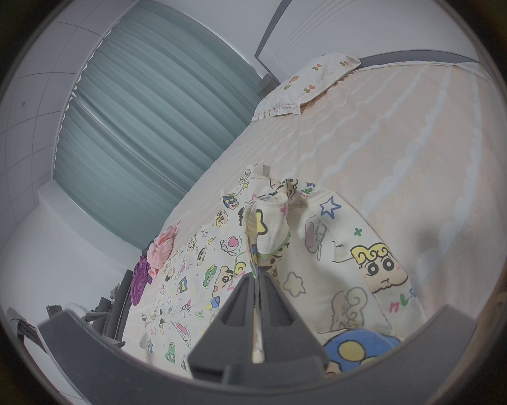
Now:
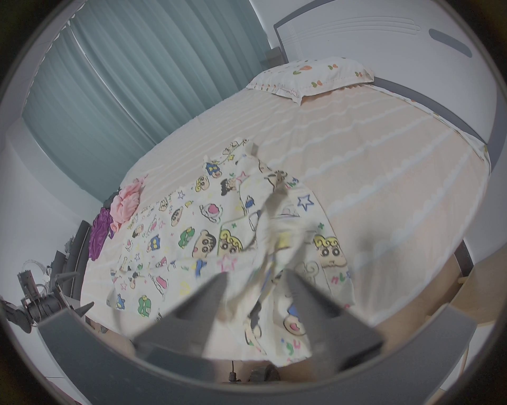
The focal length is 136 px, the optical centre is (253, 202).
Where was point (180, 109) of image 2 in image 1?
[200, 156]
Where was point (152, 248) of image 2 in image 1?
[180, 290]
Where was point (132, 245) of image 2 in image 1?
[165, 289]
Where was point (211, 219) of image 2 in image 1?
[230, 253]
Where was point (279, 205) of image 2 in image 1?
[300, 221]
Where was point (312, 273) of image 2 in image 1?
[358, 305]
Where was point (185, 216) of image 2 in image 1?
[208, 254]
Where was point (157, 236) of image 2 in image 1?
[185, 277]
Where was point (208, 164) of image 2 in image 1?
[225, 198]
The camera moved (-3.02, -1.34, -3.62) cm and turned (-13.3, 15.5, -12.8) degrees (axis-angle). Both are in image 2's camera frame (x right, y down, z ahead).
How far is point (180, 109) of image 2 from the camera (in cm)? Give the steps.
Same point in image 1: (200, 156)
Lens distortion: too large to triangulate
Estimated depth ≈ 117.6 cm
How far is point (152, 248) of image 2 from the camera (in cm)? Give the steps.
Same point in image 1: (180, 290)
Lens distortion: too large to triangulate
Estimated depth ≈ 27.4 cm
